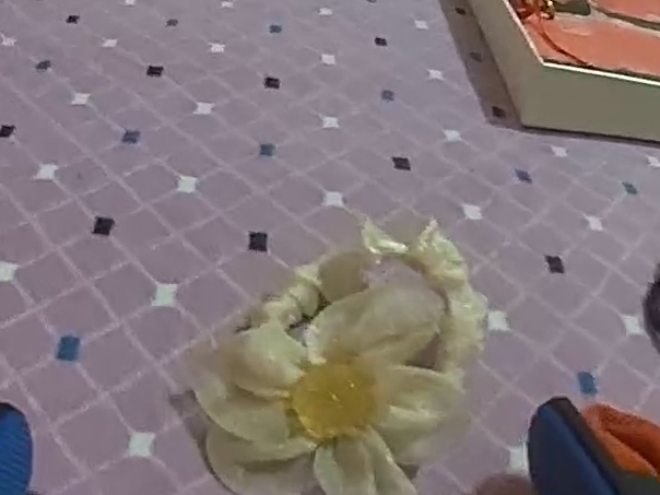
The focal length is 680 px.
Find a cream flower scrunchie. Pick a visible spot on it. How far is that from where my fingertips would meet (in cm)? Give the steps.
Where the fingertips would meet: pixel (274, 390), depth ≈ 13.1 cm
Cream flower scrunchie: pixel (338, 382), depth ≈ 16.5 cm
Forward = object depth − fingertip depth = 16.5 − 13.1 = 3.4 cm
Right of the fingertips ≈ 1.6 cm
Down from the fingertips ≈ 0.7 cm
Distance = √(forward² + right² + down²) = √(3.4² + 1.6² + 0.7²) = 3.8 cm
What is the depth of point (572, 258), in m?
0.235
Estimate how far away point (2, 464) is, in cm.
9.8
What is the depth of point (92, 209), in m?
0.234
